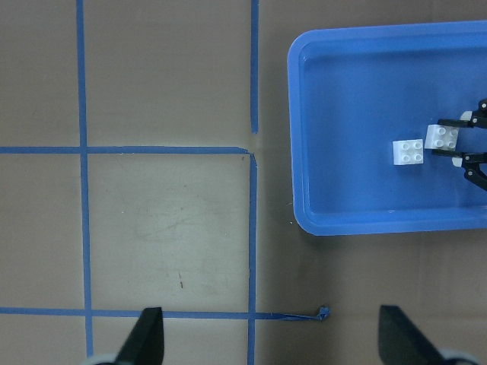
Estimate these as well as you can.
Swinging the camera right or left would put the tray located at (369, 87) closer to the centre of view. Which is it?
right
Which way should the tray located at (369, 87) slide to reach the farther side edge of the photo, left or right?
left
